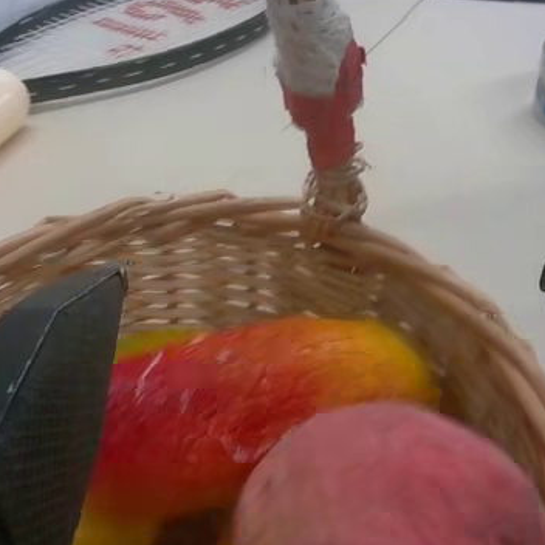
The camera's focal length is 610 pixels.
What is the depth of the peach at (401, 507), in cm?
11.8
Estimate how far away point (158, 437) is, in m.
0.154
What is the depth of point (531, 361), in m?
0.147
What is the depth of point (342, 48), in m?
0.144
